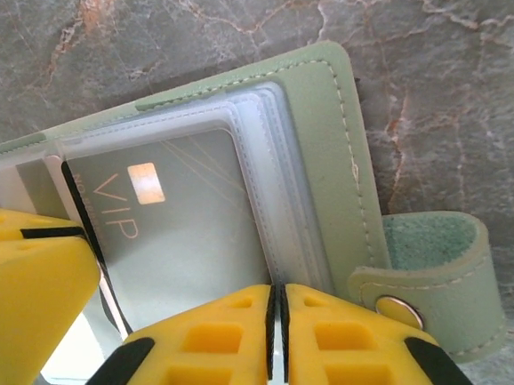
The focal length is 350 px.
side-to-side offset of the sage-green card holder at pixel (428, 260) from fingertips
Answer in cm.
right: 3.4 cm
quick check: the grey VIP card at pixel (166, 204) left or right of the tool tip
left
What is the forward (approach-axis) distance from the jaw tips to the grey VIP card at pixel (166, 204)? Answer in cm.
1.1 cm
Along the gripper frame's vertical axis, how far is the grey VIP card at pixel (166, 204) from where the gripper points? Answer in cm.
up: 2.3 cm
